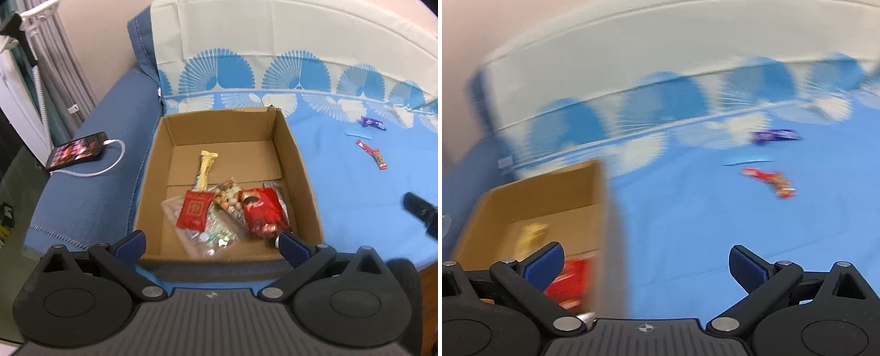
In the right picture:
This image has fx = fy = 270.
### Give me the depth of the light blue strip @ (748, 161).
23.0 inches

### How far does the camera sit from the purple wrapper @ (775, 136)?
24.2 inches

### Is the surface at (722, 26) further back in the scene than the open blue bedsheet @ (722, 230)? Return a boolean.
true

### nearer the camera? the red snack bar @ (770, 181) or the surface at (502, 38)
the red snack bar @ (770, 181)

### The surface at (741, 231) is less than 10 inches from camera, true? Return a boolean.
false

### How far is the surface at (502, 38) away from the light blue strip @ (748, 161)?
35.1 inches

